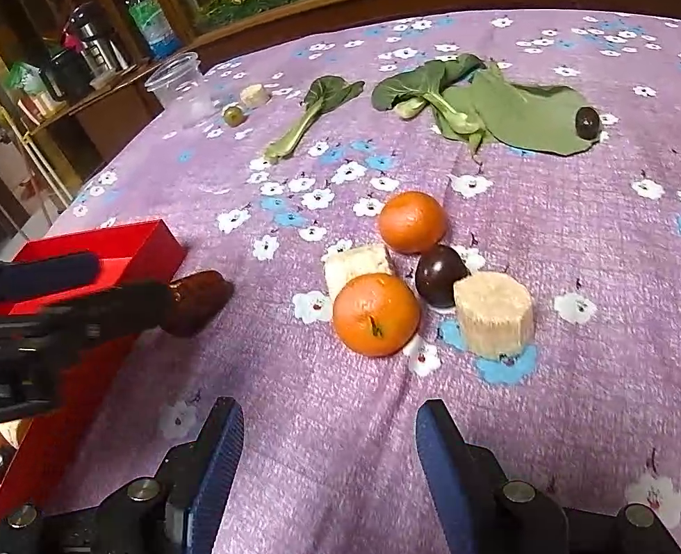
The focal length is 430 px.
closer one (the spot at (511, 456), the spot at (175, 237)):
The spot at (511, 456).
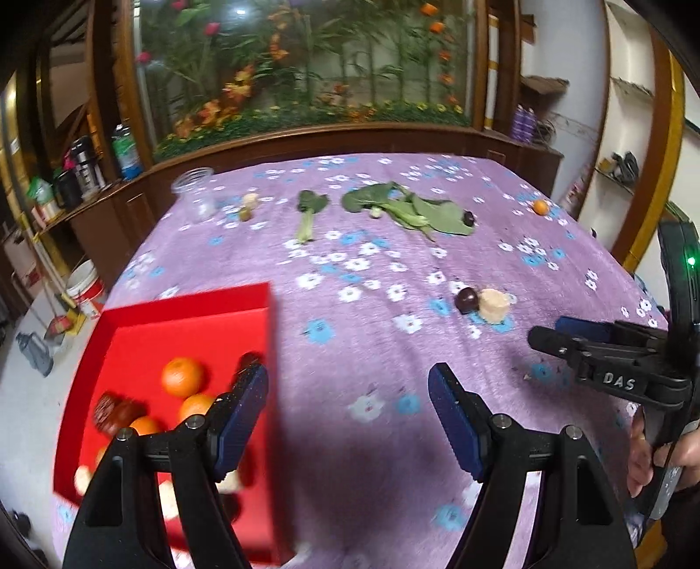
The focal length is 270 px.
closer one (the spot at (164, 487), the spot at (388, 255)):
The spot at (164, 487).
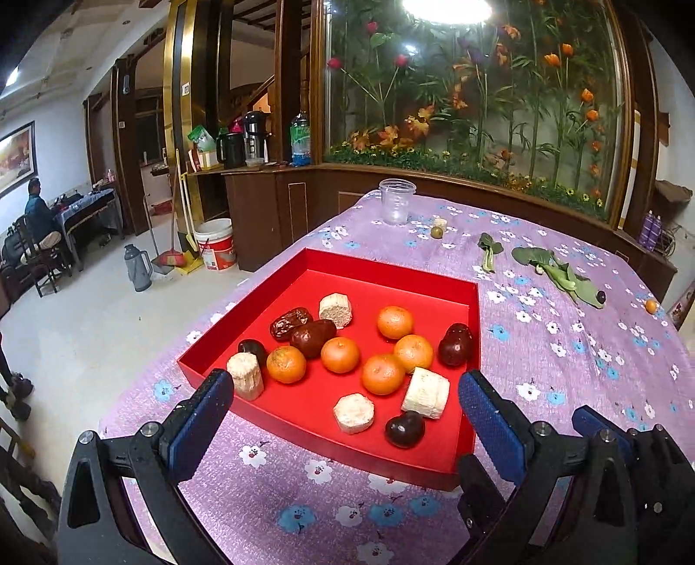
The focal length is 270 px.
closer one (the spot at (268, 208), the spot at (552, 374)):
The spot at (552, 374).
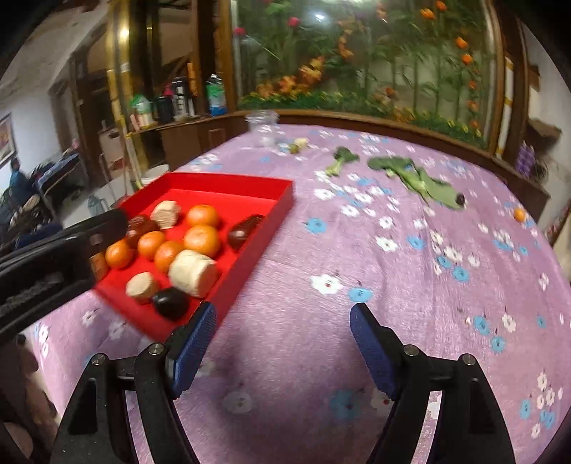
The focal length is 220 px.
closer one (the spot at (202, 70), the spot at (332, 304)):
The spot at (332, 304).
